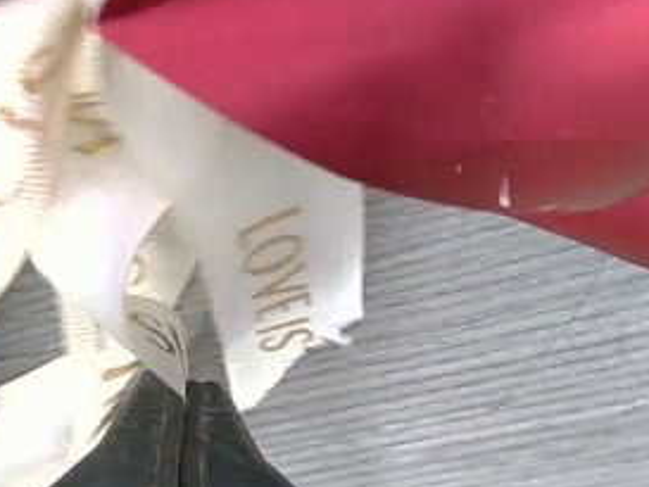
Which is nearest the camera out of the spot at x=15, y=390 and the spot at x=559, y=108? The spot at x=559, y=108
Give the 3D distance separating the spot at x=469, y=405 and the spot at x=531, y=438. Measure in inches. Roughly 0.5 in
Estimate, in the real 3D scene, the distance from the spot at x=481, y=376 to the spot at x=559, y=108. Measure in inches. Roughly 3.4 in
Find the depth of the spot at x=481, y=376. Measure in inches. Roughly 6.6 in
